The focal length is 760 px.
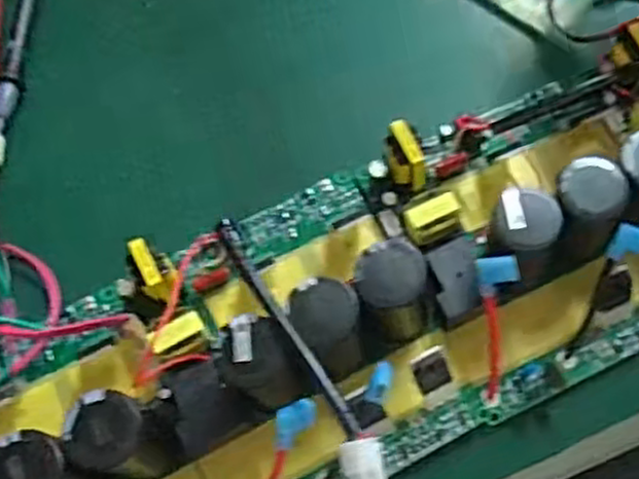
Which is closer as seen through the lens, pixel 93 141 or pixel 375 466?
pixel 375 466

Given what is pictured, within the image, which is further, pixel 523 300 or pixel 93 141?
pixel 93 141

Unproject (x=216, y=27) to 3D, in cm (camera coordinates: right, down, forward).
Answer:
(-5.7, -12.1, 45.9)

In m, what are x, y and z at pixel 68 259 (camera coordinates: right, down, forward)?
(-0.136, 0.012, 0.436)

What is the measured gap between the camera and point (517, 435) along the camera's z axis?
1.076 feet

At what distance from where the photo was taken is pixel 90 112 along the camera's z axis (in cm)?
44.3

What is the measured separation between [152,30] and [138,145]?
65 millimetres

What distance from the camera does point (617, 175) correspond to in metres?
0.30

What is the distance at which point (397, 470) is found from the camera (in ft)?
1.04

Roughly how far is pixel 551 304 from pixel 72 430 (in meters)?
0.21

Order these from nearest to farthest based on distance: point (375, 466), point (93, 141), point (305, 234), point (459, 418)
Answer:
1. point (375, 466)
2. point (459, 418)
3. point (305, 234)
4. point (93, 141)

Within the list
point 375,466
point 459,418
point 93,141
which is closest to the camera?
point 375,466

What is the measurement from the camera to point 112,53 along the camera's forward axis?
1.463 ft

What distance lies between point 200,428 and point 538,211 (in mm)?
166

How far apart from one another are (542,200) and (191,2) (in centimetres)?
25.2

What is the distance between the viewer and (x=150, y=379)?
1.116ft

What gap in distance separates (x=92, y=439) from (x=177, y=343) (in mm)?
57

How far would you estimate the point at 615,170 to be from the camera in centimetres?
30.5

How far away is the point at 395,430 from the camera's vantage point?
1.058 ft

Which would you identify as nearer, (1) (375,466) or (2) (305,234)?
(1) (375,466)

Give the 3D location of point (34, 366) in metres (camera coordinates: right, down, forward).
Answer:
(-0.126, 0.058, 0.354)

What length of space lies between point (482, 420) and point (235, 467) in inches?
4.30

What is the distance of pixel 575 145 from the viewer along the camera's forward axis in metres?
0.37
